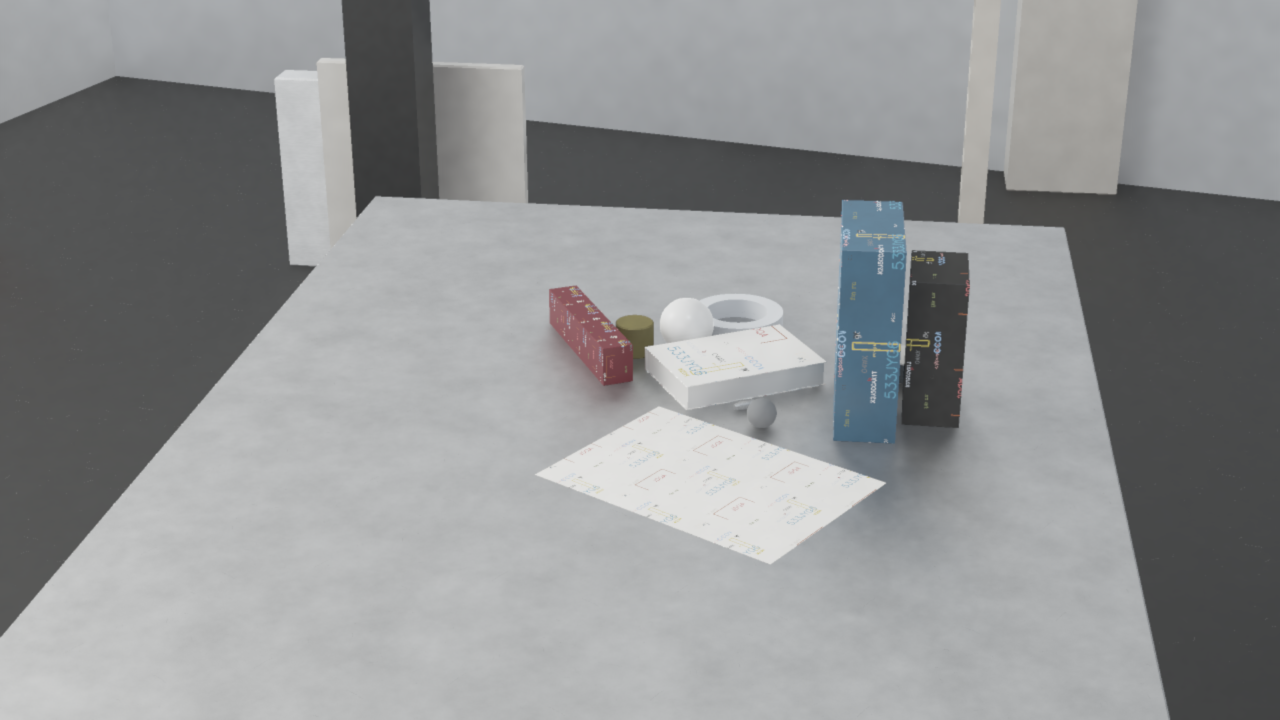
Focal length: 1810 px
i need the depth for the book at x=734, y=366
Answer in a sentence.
The depth is 2.07 meters.
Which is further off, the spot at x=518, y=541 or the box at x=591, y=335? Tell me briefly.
The box at x=591, y=335, by depth.
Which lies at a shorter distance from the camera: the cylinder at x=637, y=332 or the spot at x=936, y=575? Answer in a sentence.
That would be the spot at x=936, y=575.
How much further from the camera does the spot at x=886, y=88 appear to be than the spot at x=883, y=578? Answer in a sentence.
My estimate is 3.44 meters.
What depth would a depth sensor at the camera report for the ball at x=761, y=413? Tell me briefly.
Roughly 1.97 meters.
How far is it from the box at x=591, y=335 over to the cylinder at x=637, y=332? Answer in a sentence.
It comes to 0.07 meters.
